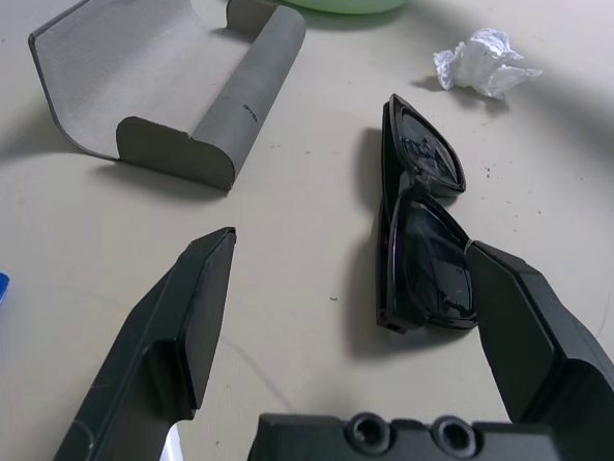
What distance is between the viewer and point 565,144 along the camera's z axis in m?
0.286

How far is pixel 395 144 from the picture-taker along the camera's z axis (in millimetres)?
212

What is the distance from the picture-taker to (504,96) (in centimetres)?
31.3

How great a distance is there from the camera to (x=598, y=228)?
23.6 centimetres

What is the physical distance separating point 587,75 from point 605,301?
0.871 ft

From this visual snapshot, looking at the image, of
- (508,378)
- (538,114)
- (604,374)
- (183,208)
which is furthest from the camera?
(538,114)

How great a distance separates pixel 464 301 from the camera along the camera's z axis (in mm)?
178

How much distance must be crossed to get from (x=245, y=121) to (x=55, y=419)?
144 millimetres

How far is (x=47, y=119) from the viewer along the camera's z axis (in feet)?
0.696

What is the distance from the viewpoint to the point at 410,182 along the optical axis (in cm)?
19.8

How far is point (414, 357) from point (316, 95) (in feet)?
0.583

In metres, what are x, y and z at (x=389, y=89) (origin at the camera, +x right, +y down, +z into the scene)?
(0.059, -0.101, 0.289)

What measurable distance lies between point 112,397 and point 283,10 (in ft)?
0.891

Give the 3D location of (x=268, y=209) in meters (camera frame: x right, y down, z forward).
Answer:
(-0.019, -0.010, 0.201)

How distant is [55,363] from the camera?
14.2cm

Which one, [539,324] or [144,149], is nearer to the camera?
[539,324]

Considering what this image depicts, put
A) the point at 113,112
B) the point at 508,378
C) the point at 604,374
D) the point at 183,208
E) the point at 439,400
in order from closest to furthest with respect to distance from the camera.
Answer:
the point at 604,374
the point at 508,378
the point at 439,400
the point at 183,208
the point at 113,112

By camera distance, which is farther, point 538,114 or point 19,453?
point 538,114

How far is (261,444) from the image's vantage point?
0.057 meters

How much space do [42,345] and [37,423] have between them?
2.6cm

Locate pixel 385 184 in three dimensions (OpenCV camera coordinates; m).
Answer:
(0.041, -0.024, 0.210)

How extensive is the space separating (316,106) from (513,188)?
0.434 feet

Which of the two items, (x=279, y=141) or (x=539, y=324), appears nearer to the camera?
(x=539, y=324)
